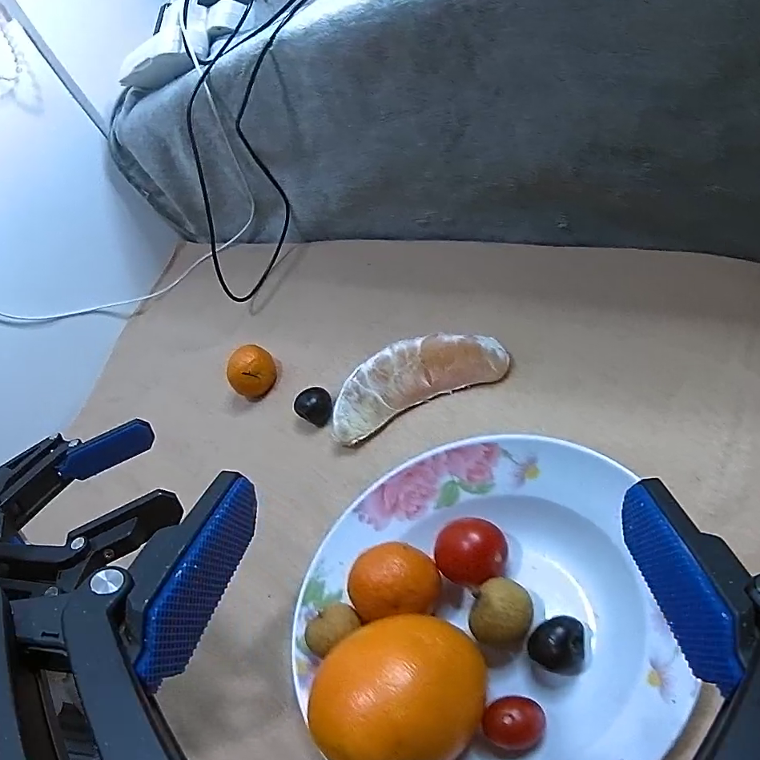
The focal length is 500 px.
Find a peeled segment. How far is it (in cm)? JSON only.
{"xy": [407, 372], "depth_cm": 28.3}
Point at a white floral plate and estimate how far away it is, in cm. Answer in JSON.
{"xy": [553, 496], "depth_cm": 20.2}
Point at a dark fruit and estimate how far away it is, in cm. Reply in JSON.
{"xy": [553, 647], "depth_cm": 16.0}
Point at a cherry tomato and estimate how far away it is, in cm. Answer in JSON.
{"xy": [469, 553], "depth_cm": 19.3}
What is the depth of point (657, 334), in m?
0.248
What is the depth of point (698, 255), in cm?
26.4
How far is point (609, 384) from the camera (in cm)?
24.3
